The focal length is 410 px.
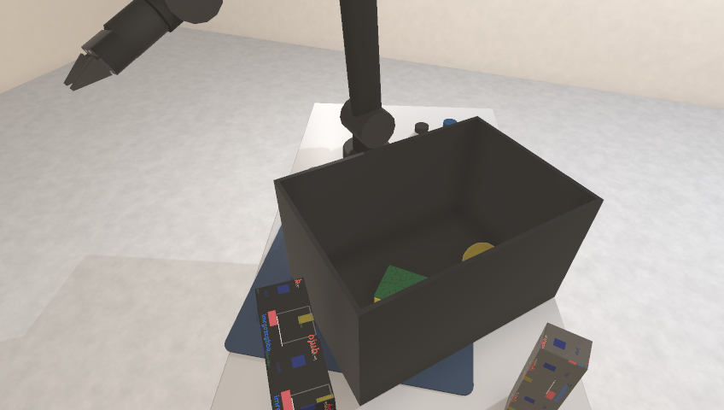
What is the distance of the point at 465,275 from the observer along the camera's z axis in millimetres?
491

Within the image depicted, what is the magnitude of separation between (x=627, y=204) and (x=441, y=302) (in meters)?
1.82

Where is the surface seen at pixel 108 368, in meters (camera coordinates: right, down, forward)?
(-0.825, 0.531, 1.338)

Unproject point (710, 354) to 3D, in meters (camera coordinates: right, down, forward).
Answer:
(1.156, 0.494, 1.365)

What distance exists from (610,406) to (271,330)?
4.155ft

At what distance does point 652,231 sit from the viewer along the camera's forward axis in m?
1.79

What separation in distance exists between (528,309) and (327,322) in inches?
13.24

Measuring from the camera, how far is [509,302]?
24.29 inches

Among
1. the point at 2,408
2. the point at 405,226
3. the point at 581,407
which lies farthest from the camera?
the point at 2,408

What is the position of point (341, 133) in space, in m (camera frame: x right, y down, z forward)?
(-0.054, -0.192, 1.106)

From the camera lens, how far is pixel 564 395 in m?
0.46

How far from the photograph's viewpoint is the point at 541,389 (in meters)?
0.48

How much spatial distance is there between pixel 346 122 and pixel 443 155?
0.29 m

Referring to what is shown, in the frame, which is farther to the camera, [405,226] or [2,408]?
[2,408]

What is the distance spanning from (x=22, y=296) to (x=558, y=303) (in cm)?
200.2

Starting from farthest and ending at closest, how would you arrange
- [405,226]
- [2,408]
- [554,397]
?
[2,408] > [405,226] > [554,397]

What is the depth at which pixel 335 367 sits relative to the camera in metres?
0.61

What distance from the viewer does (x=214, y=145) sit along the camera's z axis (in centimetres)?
230.9

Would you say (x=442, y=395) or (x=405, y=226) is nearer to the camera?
(x=442, y=395)

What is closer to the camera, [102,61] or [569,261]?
[102,61]

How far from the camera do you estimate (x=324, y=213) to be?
0.68 m

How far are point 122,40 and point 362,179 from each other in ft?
1.32

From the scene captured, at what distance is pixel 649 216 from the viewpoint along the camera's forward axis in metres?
1.86
